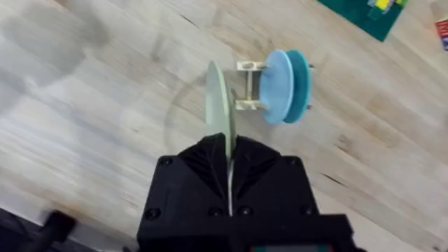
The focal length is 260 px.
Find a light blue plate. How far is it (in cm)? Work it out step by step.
Pixel: (277, 77)
Endpoints: (276, 50), (276, 122)
Apparent size = 122 - 50 = 72 px
Actual size ~ 10.8 cm
Distance = focal length * actual size / apparent size = 260 * 10.8 / 72 = 39.0 cm
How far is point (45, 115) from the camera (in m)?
0.429
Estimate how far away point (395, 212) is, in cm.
53.8
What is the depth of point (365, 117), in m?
0.492
